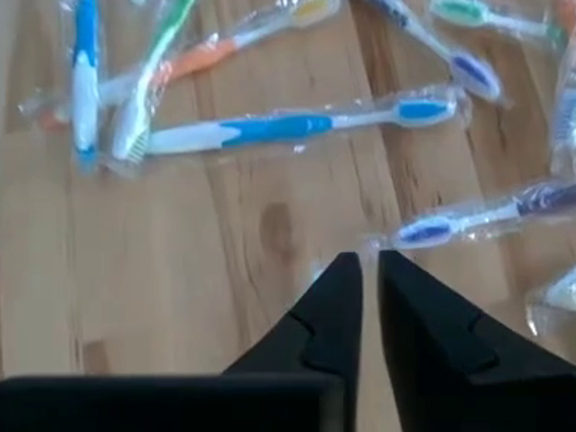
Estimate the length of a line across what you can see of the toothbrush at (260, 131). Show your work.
Physical size ≈ 16.7 cm
Endpoints: (148, 149), (457, 102)
Size in pixels = √((457 - 148)² + (149 - 102)²) = 313 px
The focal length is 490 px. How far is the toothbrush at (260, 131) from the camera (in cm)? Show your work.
Depth = focal length × physical size / size in pixels = 490 × 16.7 / 313 = 26.1 cm
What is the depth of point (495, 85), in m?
0.251
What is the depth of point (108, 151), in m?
0.256
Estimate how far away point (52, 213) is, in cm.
26.5
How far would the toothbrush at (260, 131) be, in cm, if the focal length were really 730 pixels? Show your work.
Depth = focal length × physical size / size in pixels = 730 × 16.7 / 313 = 38.9 cm
